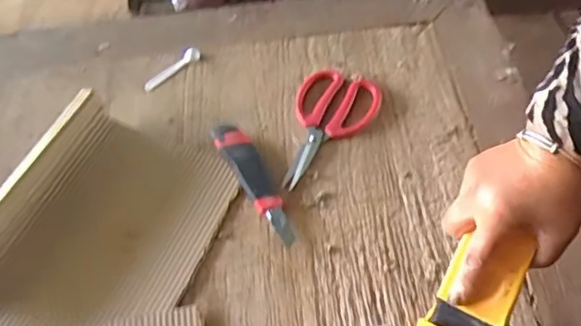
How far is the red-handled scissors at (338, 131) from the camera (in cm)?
68.0
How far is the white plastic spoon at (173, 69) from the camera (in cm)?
75.8
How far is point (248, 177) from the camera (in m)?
0.62
